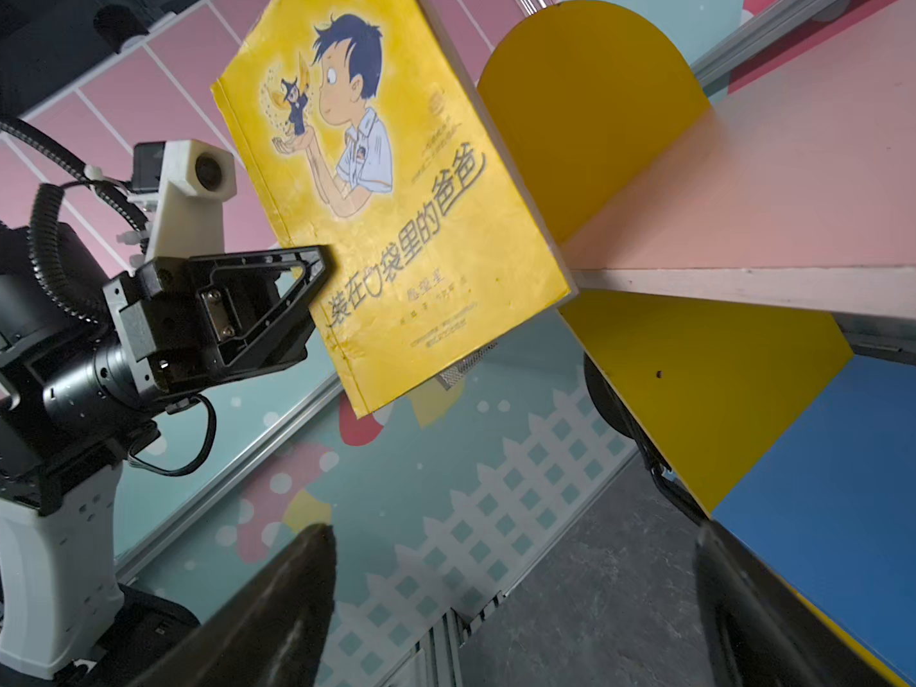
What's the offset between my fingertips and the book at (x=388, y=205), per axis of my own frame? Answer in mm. Left 68 mm, then up 34 mm, then forward 163 mm
